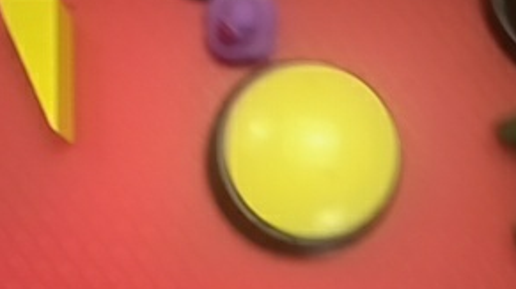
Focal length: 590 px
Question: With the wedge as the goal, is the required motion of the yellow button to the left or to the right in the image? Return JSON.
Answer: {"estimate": "left"}

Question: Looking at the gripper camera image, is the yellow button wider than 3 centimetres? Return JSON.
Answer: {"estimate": true}

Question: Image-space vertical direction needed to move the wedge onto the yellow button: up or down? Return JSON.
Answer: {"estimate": "down"}

